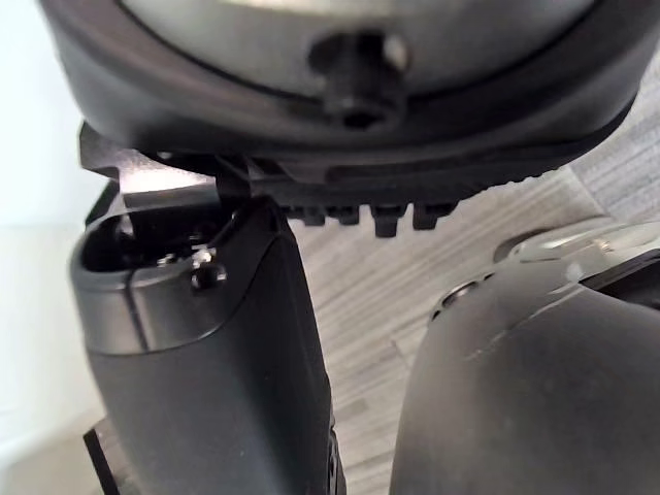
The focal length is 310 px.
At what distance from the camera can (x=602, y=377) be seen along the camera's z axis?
0.14m

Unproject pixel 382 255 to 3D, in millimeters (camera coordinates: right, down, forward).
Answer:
(99, 8, 673)

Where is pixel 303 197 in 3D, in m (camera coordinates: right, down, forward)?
(-0.009, -0.016, 0.091)

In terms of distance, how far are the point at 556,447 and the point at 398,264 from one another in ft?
1.76

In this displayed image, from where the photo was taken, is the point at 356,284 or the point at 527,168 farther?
the point at 356,284

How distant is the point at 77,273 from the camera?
0.180ft

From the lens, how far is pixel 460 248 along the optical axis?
1.957 feet

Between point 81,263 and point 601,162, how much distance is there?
64.2 centimetres

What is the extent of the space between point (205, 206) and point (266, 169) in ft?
0.06

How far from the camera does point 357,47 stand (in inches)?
1.88

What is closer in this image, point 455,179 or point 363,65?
point 363,65

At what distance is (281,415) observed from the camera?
0.207 feet

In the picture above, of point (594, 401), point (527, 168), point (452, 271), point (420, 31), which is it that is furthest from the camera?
point (452, 271)

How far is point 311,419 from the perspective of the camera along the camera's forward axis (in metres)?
0.07

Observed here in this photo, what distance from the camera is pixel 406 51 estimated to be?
48 millimetres

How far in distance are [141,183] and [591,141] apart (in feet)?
0.31

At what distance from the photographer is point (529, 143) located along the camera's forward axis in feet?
0.20

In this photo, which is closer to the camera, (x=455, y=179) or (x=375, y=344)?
(x=455, y=179)

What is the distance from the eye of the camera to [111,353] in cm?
5.3

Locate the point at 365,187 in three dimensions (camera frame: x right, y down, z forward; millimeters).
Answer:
(8, -17, 84)

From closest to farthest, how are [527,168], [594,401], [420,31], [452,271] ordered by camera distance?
[420,31] < [527,168] < [594,401] < [452,271]

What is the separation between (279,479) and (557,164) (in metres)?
0.09
